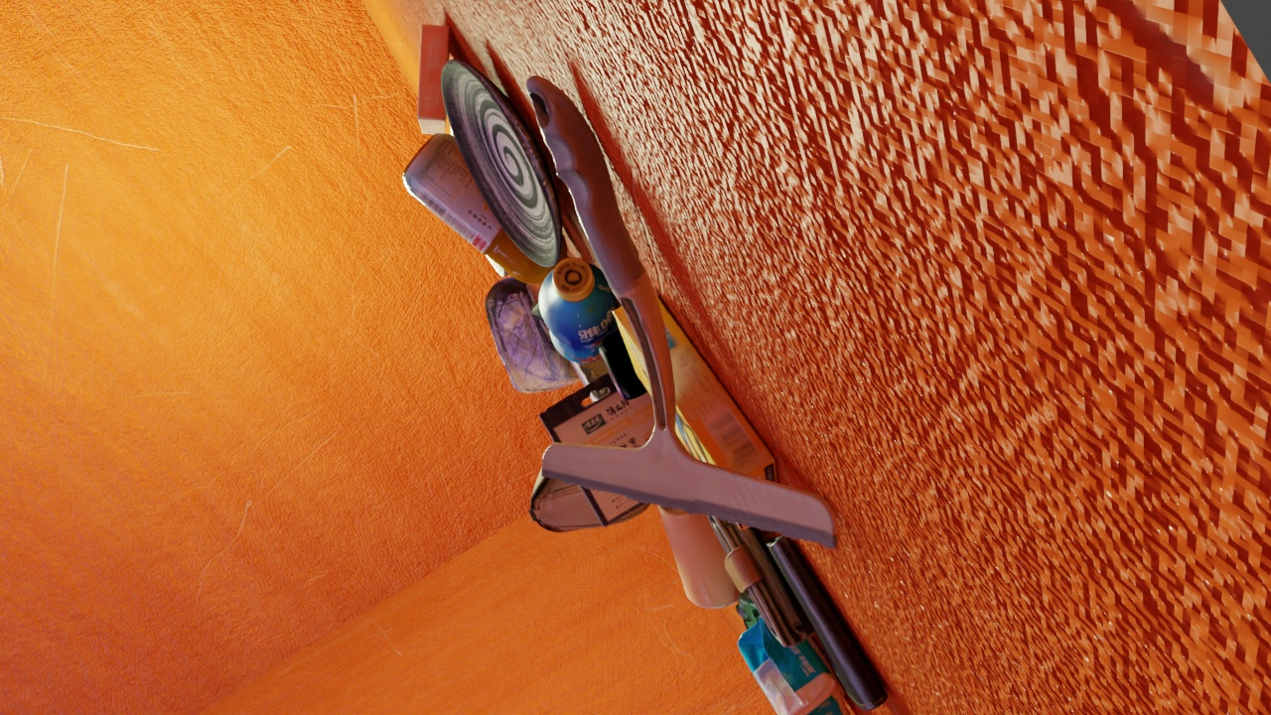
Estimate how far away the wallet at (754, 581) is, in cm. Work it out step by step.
Endpoints: (724, 520), (794, 646)
True size ~ 11.4 cm
Apparent size = sqrt((794 - 724)**2 + (646 - 520)**2) = 144 px
Focal length ~ 910 px
Depth = focal length * true size / apparent size = 910 * 11.4 / 144 = 72.0 cm
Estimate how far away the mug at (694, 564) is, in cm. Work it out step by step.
Endpoints: (685, 513), (717, 608)
True size ~ 10.2 cm
Apparent size = sqrt((717 - 685)**2 + (608 - 513)**2) = 100 px
Depth = focal length * true size / apparent size = 910 * 10.2 / 100 = 92.8 cm
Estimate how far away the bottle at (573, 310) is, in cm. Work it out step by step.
Endpoints: (576, 258), (576, 363)
True size ~ 8.9 cm
Apparent size = 363 - 258 = 105 px
Depth = focal length * true size / apparent size = 910 * 8.9 / 105 = 77.1 cm
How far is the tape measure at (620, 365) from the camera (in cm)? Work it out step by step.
Endpoints: (606, 337), (636, 398)
True size ~ 5.8 cm
Apparent size = sqrt((636 - 606)**2 + (398 - 337)**2) = 68 px
Depth = focal length * true size / apparent size = 910 * 5.8 / 68 = 77.6 cm
